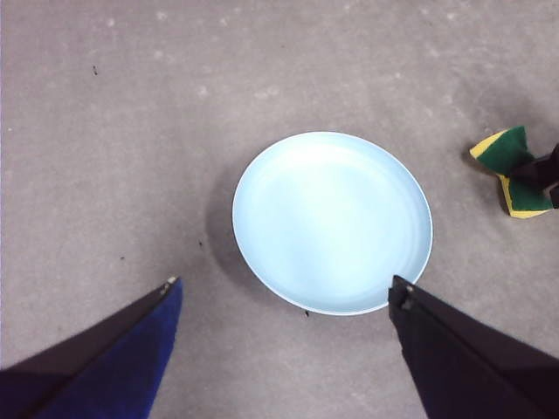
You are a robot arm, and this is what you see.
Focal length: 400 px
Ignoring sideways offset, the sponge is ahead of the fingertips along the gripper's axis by 12.8in.
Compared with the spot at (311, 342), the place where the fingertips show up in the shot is higher.
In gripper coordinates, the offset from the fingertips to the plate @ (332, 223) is 1.9in to the right, 3.4in down and 10.6in forward.
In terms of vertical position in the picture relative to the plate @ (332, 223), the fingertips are further down.
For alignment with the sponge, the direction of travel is right.
